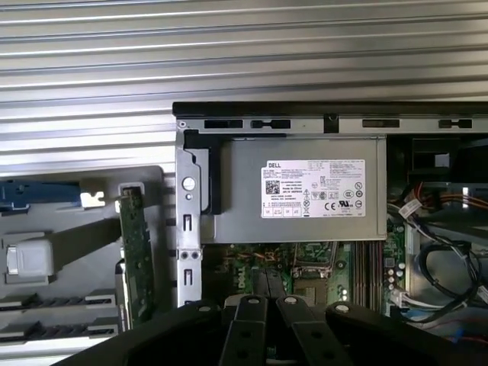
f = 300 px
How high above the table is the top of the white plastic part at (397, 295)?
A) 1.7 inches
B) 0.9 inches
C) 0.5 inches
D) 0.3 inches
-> B
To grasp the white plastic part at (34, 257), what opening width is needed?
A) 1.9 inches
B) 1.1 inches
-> B
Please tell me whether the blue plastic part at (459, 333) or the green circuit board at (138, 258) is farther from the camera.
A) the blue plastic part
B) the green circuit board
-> A
